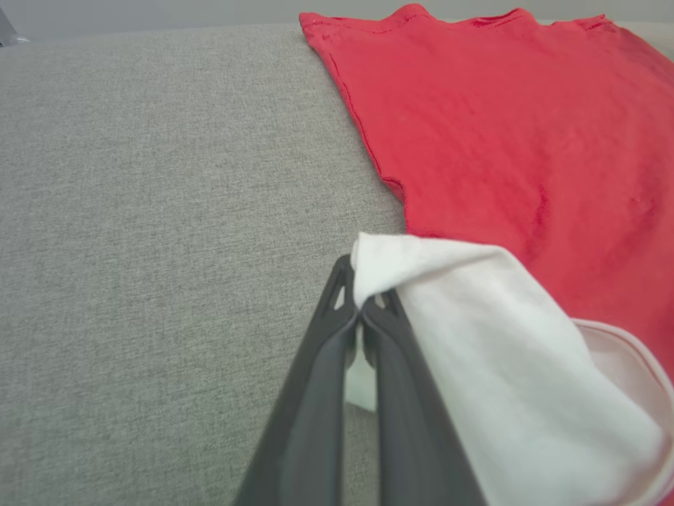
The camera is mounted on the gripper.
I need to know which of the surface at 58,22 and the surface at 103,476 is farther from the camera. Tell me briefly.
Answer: The surface at 58,22, I'd say.
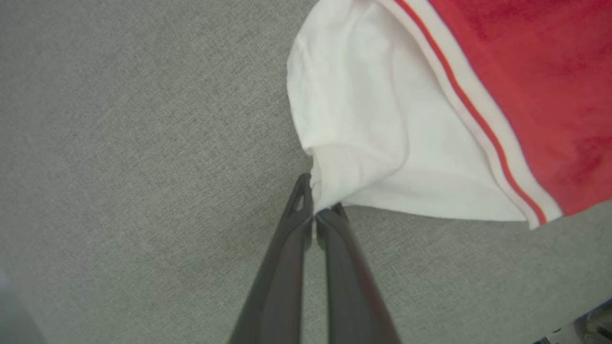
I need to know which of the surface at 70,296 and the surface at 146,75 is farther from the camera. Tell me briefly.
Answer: The surface at 70,296, I'd say.
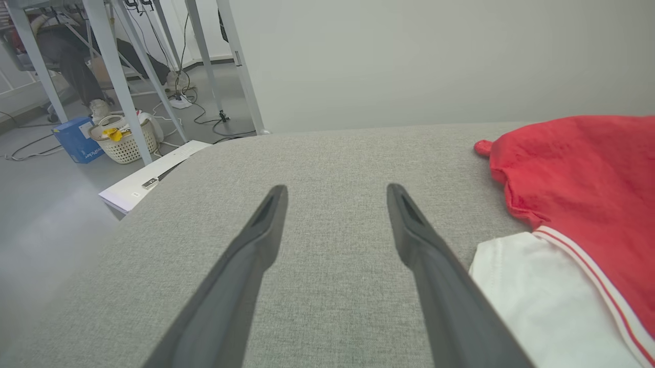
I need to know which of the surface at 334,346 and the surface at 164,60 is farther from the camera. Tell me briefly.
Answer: The surface at 164,60, I'd say.
